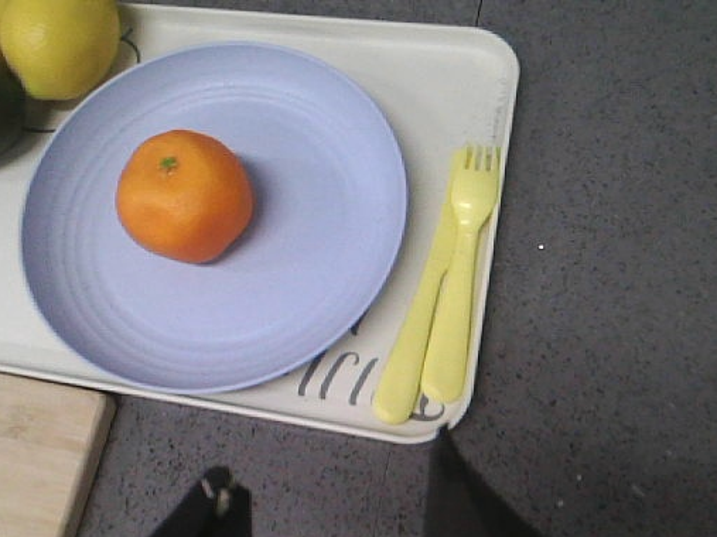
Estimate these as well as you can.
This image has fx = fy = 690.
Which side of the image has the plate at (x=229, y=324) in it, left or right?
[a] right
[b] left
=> [b] left
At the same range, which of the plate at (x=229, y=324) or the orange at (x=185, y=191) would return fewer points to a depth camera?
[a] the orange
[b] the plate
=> [a] the orange
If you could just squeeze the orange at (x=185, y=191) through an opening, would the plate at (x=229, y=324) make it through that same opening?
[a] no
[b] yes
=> [a] no
